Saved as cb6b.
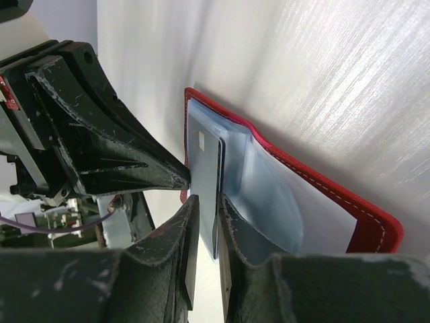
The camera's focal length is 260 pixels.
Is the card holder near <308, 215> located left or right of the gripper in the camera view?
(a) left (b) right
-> (b)
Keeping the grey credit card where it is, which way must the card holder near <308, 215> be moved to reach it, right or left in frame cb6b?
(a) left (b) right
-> (a)
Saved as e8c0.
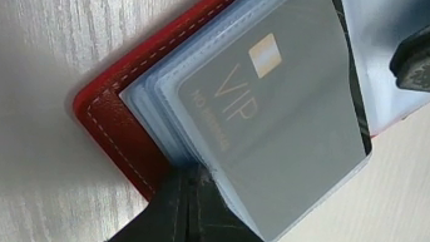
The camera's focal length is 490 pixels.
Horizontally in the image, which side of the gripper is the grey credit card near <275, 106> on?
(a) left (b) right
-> (b)
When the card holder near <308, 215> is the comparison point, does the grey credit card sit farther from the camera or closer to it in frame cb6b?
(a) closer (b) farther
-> (b)
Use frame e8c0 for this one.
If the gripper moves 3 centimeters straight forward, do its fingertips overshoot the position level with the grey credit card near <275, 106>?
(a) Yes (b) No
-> (a)
